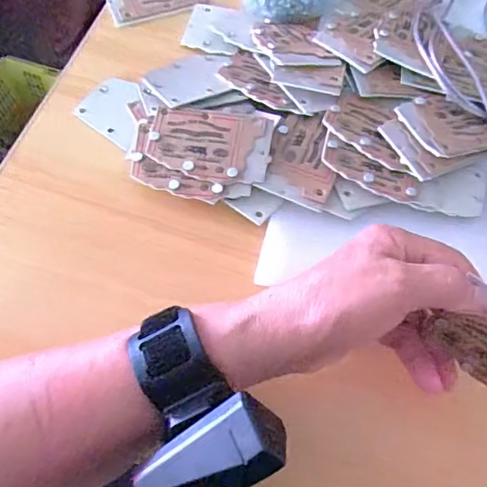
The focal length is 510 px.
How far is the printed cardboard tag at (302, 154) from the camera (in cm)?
35.8
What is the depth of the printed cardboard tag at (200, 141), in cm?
35.6
